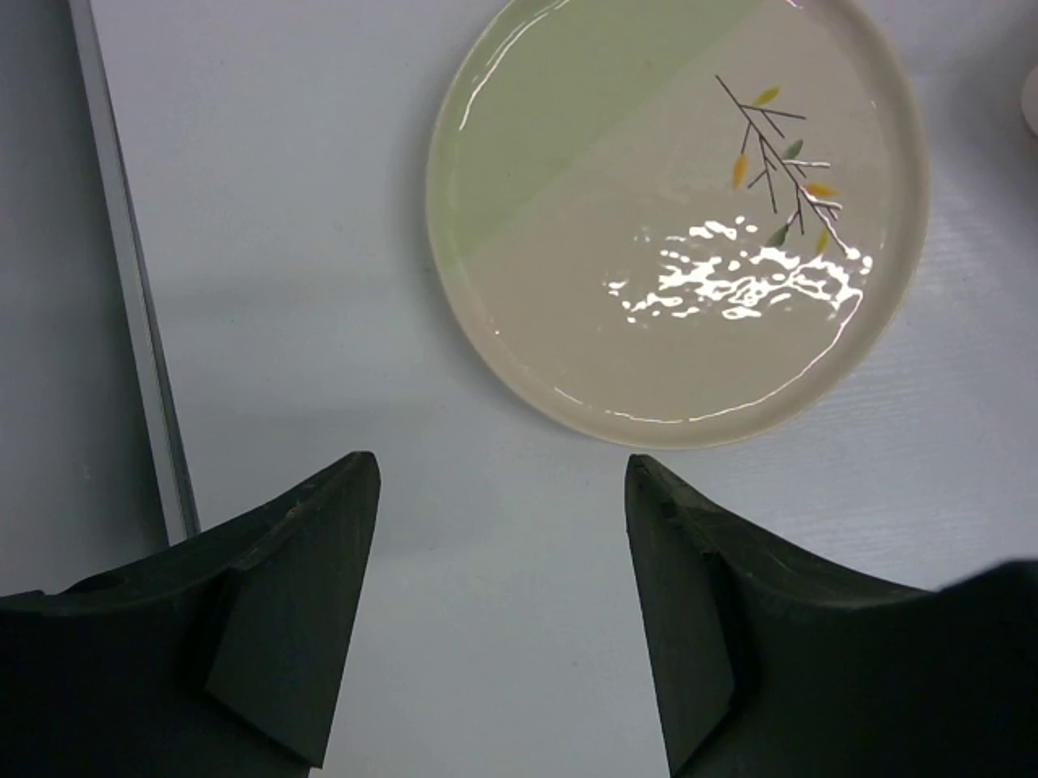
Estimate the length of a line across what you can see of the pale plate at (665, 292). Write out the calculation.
Actual span ≈ 21.1 cm
Opposite edges: (428, 223), (925, 223)
Apparent span = 925 − 428 = 497 px
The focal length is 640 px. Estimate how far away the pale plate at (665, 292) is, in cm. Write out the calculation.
Depth = focal length × actual span ÷ apparent span = 640 × 21.1 ÷ 497 = 27.2 cm
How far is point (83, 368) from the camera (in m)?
0.29
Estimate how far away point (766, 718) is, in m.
0.07
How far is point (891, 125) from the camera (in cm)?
26.4
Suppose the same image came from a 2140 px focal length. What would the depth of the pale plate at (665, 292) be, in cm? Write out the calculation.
Depth = focal length × actual span ÷ apparent span = 2140 × 21.1 ÷ 497 = 90.9 cm
